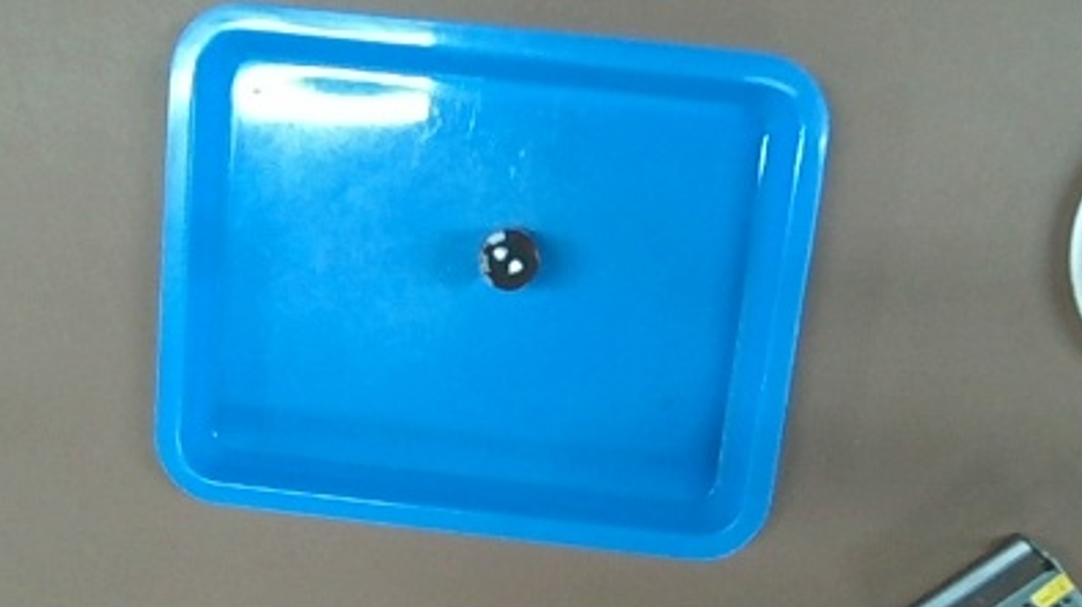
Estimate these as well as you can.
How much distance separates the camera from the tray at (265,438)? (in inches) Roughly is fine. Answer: The camera is 24 in from the tray at (265,438).
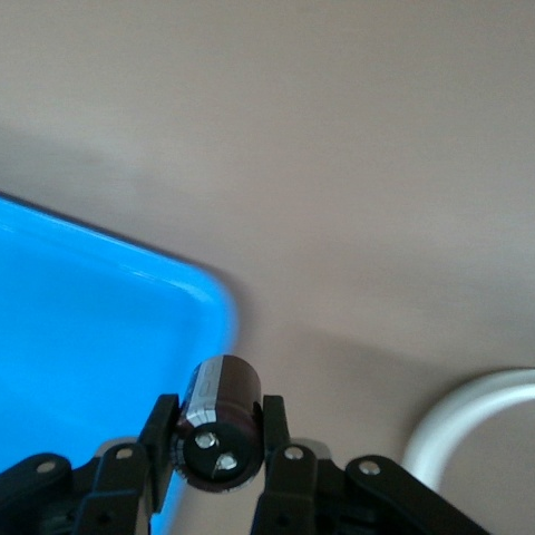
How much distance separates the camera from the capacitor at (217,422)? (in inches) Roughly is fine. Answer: The camera is 5 in from the capacitor at (217,422).
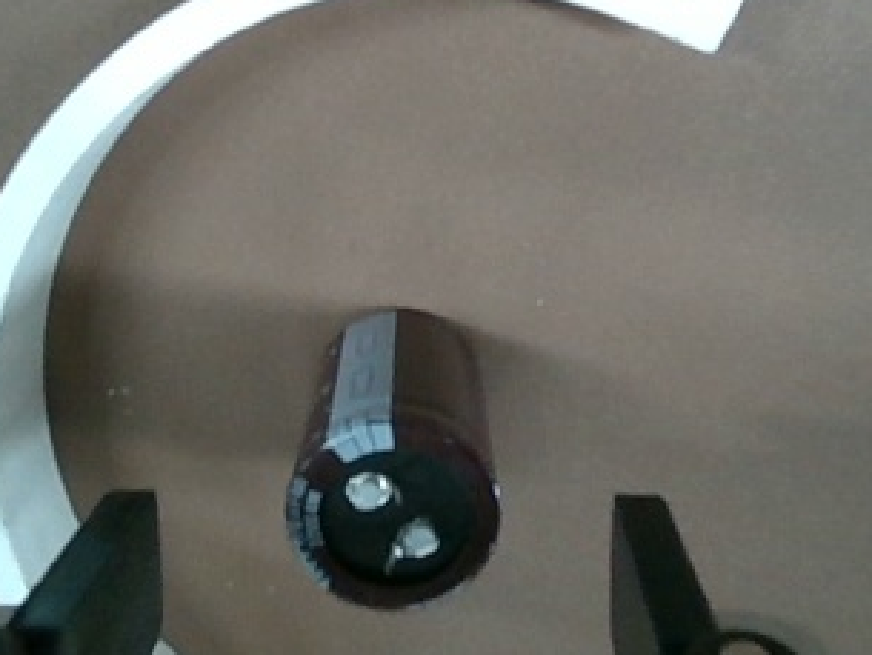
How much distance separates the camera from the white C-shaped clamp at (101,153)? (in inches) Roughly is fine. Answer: The camera is 7 in from the white C-shaped clamp at (101,153).
